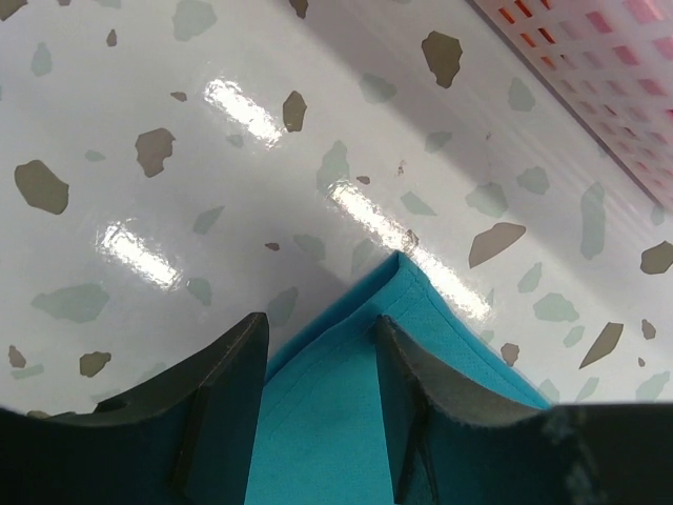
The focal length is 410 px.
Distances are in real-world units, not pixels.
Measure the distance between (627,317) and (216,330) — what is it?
0.177 meters

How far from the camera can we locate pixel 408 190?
0.513ft

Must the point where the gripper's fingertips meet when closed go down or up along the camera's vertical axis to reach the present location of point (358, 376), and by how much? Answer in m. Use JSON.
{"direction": "down", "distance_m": 0.024}

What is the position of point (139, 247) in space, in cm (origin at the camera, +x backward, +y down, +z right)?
(-14.5, -0.3, -7.3)

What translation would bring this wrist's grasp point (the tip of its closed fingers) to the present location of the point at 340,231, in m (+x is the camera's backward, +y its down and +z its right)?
(-0.007, -0.033, 0.007)

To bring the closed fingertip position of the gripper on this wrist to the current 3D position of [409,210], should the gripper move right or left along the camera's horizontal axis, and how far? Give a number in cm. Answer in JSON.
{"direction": "right", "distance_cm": 3.4}

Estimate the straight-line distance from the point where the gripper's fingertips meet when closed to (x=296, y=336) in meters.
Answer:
0.017

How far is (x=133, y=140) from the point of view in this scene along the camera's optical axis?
0.139 metres

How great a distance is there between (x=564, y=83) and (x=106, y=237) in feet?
0.543

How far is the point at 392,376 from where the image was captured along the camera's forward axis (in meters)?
0.099

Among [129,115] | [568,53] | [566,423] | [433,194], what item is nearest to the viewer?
[566,423]

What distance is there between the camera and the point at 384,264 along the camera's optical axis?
160 mm

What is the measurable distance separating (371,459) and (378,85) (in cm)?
15.0

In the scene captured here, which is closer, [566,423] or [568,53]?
[566,423]

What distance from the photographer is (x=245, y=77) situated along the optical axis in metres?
0.141

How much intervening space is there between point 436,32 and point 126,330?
15.7 centimetres

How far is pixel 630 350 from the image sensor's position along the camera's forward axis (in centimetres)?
18.5

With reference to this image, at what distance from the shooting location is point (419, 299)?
0.537 feet

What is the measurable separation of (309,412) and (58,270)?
0.107 m

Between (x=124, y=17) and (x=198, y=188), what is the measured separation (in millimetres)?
59

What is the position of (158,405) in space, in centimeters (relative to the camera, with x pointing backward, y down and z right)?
(-7.1, 2.6, -3.2)

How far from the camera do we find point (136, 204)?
14.2cm

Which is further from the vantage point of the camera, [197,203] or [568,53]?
[197,203]

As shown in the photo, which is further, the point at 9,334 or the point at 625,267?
the point at 625,267

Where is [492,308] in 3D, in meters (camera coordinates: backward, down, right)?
(-0.171, 0.022, 0.062)

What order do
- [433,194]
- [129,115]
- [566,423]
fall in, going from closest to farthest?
[566,423]
[129,115]
[433,194]

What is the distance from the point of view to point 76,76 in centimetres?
13.3
